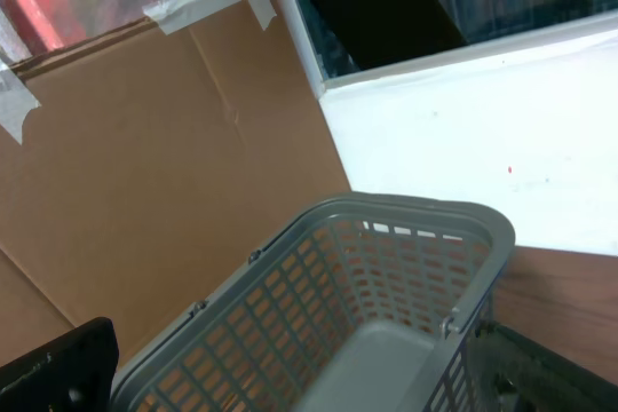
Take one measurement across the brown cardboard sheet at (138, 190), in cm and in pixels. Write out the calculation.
Physical size: about 59.3 cm
Opposite edges: (1, 250), (319, 112)
Size in the image = sqrt((319 - 1)^2 + (250 - 112)^2) = 347 px
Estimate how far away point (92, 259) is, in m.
0.494
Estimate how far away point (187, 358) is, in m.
0.447
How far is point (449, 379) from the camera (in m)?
0.320
